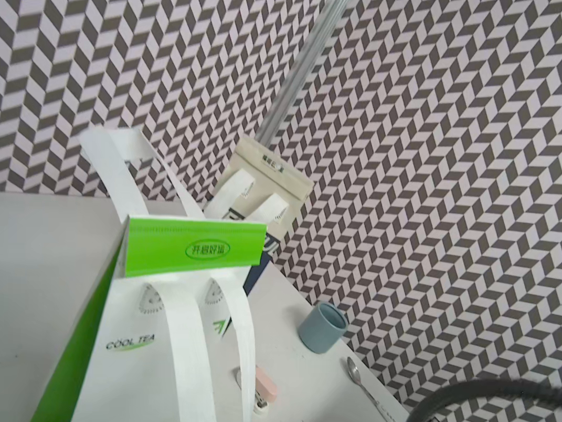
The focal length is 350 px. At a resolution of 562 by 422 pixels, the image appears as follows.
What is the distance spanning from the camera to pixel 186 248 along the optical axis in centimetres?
22.1

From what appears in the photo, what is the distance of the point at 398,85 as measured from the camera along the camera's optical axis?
31.19 inches

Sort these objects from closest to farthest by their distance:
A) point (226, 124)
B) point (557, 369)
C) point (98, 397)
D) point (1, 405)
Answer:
point (98, 397), point (1, 405), point (557, 369), point (226, 124)

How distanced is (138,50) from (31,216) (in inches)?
11.89

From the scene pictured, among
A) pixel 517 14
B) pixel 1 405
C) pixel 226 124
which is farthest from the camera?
pixel 226 124

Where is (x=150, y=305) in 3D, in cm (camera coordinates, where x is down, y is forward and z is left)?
(5.9, 21.9, 8.5)

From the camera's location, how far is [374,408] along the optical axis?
0.64 m

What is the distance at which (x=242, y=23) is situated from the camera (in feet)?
2.37

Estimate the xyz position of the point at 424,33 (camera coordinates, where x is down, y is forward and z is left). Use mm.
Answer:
(-319, 767, -279)

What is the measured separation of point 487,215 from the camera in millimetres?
699

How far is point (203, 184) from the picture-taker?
0.91 meters

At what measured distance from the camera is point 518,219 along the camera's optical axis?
2.212ft

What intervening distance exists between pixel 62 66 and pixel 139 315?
1.517 ft

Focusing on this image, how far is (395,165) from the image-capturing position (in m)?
0.79

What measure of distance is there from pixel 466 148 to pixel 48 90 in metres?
0.73

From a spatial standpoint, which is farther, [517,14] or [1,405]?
[517,14]

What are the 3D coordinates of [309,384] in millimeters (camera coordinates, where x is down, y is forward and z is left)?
(285, 588, -49)

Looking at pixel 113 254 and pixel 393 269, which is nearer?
pixel 113 254

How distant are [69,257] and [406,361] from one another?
2.279ft

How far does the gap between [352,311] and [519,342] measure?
31.9 cm

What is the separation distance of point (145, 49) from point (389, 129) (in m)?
0.50

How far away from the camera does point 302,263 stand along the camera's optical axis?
2.952 feet

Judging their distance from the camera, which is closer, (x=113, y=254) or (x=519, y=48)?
(x=113, y=254)
